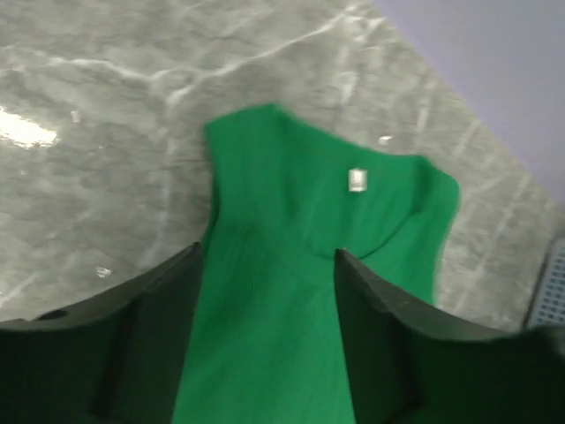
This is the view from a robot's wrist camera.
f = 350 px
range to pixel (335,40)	276 millimetres.
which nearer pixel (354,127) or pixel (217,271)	Pixel (217,271).
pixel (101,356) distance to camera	68 millimetres.
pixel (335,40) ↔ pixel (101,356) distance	278 millimetres.
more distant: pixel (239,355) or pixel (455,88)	Pixel (455,88).
